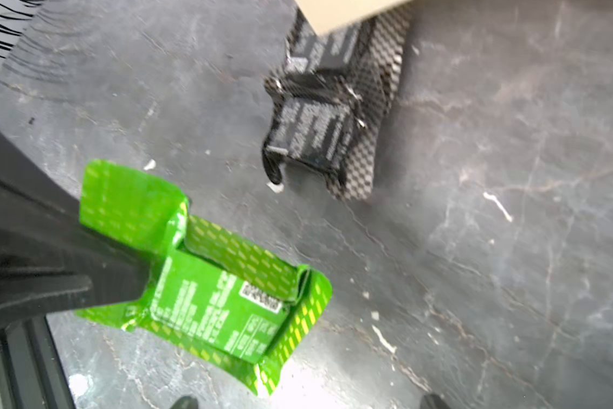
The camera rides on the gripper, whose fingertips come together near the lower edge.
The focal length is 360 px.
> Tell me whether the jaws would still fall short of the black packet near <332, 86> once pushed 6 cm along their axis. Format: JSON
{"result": true}
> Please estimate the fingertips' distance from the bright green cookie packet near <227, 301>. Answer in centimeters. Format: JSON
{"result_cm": 4.0}
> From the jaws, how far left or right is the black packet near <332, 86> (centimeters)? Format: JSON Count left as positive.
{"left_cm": -1.1}
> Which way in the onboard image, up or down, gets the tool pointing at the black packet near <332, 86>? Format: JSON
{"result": "up"}
